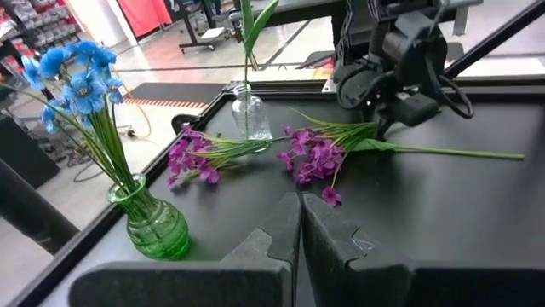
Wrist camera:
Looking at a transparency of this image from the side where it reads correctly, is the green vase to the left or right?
left
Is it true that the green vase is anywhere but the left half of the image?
no
